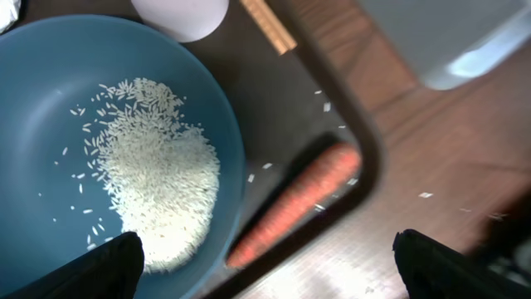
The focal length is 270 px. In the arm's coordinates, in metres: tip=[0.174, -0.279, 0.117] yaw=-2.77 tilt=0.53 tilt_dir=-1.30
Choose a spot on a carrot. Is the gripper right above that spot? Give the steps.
Carrot: at (295, 203)
Spot straight below the gripper: (257, 202)
Gap right in the image ≈ 0.028 m
Gap up in the image ≈ 0.002 m
Image right, in the arm's axes = (cos(yaw), sin(yaw)) = (cos(-2.77), sin(-2.77)) = (-0.932, -0.363)
Image up, in the arm's axes = (-sin(yaw), cos(yaw)) = (0.363, -0.932)
Move = gap right × image right + gap up × image up = 0.028 × (-0.932, -0.363) + 0.002 × (0.363, -0.932) = (-0.025, -0.012) m
New position = tip + move = (0.174, -0.279) + (-0.025, -0.012) = (0.149, -0.291) m
Distance to move = √((-0.025)² + (-0.012)²) = 0.028 m
Lined up (within 0.02 m)? 0.028 ≥ 0.02, so no
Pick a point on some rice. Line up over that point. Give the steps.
Rice: at (158, 174)
Spot straight below the gripper: (257, 202)
Gap right in the image ≈ -0.077 m
Gap up in the image ≈ 0.022 m
Image right, in the arm's axes = (cos(yaw), sin(yaw)) = (cos(-2.77), sin(-2.77)) = (-0.932, -0.363)
Image up, in the arm's axes = (-sin(yaw), cos(yaw)) = (0.363, -0.932)
Move = gap right × image right + gap up × image up = -0.077 × (-0.932, -0.363) + 0.022 × (0.363, -0.932) = (0.080, 0.007) m
New position = tip + move = (0.174, -0.279) + (0.080, 0.007) = (0.254, -0.272) m
Distance to move = √(0.080² + 0.007²) = 0.080 m
Lined up before moving (within 0.02 m)? 0.080 ≥ 0.02, so no
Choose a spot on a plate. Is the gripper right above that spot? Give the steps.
Plate: at (50, 99)
Spot straight below the gripper: (257, 202)
Gap right in the image ≈ -0.159 m
Gap up in the image ≈ 0.078 m
Image right, in the arm's axes = (cos(yaw), sin(yaw)) = (cos(-2.77), sin(-2.77)) = (-0.932, -0.363)
Image up, in the arm's axes = (-sin(yaw), cos(yaw)) = (0.363, -0.932)
Move = gap right × image right + gap up × image up = -0.159 × (-0.932, -0.363) + 0.078 × (0.363, -0.932) = (0.177, -0.015) m
New position = tip + move = (0.174, -0.279) + (0.177, -0.015) = (0.351, -0.294) m
Distance to move = √(0.177² + (-0.015)²) = 0.178 m
Lined up (within 0.02 m)? 0.178 ≥ 0.02, so no
